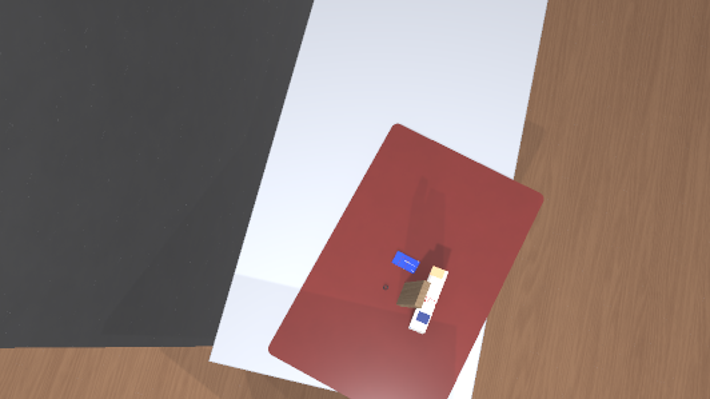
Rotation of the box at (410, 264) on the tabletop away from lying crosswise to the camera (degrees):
29°
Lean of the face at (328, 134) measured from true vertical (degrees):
90°
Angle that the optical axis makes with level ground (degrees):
74°
